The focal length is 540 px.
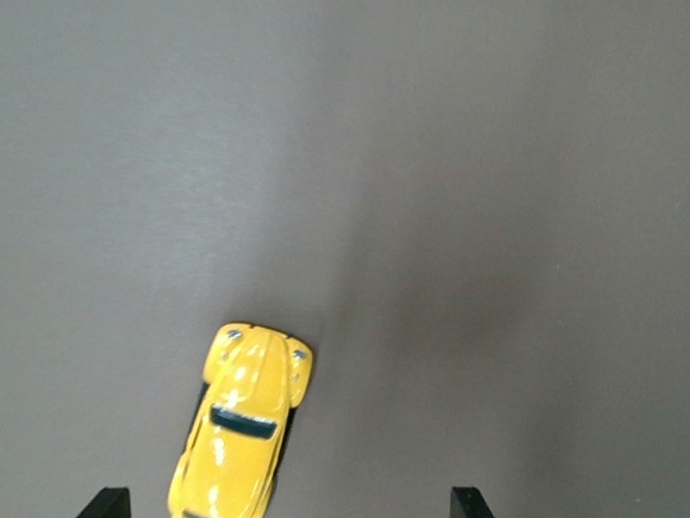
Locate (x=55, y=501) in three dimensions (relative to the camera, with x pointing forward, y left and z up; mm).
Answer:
(258, 145, -122)

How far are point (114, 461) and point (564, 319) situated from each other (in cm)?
23.3

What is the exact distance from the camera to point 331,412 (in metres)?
0.266

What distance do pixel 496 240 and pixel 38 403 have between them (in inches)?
9.25

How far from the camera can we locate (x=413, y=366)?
0.877ft

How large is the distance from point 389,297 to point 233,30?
141mm

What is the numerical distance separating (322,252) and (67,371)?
13.6cm

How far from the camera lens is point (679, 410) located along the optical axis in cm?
27.5

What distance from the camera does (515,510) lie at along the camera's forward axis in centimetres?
27.4

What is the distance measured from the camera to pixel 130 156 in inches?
9.75

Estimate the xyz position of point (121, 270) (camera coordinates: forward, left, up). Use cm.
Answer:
(25.1, 10.5, -0.6)

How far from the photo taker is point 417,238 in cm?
26.1

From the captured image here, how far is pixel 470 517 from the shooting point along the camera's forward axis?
0.128 m

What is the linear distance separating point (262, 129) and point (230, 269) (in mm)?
66

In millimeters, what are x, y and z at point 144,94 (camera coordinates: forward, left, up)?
(246, 90, 74)

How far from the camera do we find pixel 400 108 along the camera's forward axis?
0.254 m

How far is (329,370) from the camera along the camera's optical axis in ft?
0.865

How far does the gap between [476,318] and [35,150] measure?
0.725 ft
